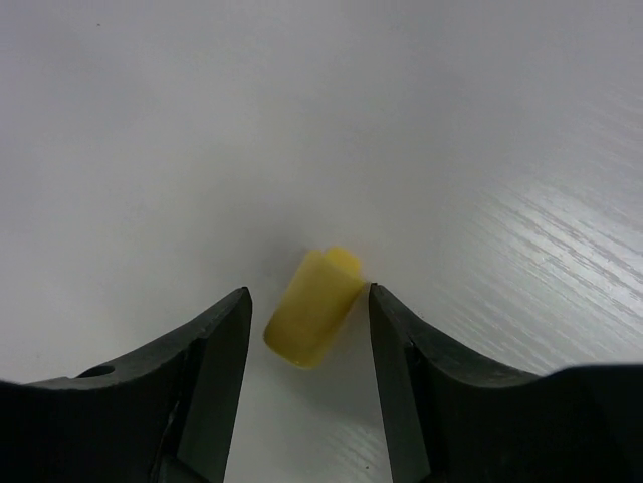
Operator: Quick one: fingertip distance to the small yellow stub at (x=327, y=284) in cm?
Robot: About 1.1 centimetres
